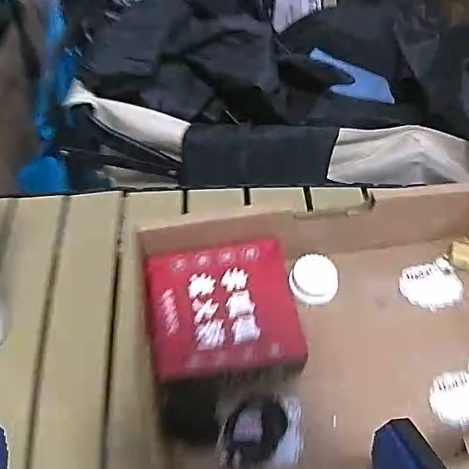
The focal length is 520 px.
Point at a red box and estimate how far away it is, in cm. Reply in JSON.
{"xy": [220, 307], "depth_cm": 38.0}
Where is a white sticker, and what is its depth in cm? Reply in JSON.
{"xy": [428, 281], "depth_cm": 41.7}
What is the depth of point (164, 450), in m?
0.326
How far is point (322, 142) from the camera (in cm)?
51.5
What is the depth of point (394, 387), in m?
0.369
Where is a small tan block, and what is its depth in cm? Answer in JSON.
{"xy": [467, 252], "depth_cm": 41.8}
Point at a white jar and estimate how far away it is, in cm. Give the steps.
Location: (313, 279)
Edge pixels: (314, 254), (314, 305)
Span in the image = 305 − 254 = 51 px
True span ≈ 4.2 cm
Depth = focal length × true span / span in the image = 520 × 4.2 / 51 = 42.8 cm
